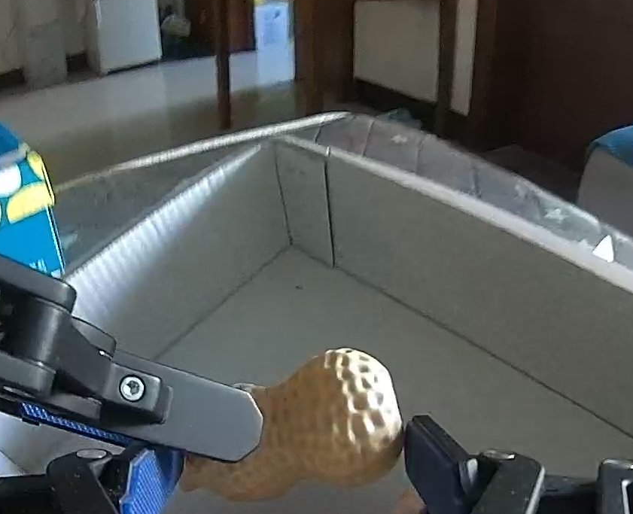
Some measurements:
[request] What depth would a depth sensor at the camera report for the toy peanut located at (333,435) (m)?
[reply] approx. 0.125m
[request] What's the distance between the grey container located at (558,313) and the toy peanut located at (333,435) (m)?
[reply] approx. 0.105m
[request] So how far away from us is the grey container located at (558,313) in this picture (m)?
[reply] approx. 0.186m
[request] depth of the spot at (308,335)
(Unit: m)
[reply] approx. 0.247m
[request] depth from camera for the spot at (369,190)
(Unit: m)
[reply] approx. 0.223m
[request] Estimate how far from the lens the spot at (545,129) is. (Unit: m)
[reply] approx. 2.278m
